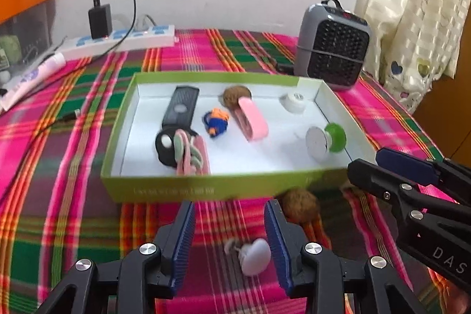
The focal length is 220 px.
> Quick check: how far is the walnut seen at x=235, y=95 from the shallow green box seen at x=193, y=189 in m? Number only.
0.123
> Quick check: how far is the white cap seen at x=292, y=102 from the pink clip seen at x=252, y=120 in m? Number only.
0.075
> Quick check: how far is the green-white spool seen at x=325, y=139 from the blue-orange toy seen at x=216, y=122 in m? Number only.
0.105
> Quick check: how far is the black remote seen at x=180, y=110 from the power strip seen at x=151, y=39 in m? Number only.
0.241
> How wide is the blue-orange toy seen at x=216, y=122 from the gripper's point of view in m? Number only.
0.027
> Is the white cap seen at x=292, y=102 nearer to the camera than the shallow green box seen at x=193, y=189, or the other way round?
shallow green box
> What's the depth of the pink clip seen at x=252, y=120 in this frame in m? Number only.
0.210
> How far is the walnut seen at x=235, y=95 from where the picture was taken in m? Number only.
0.234
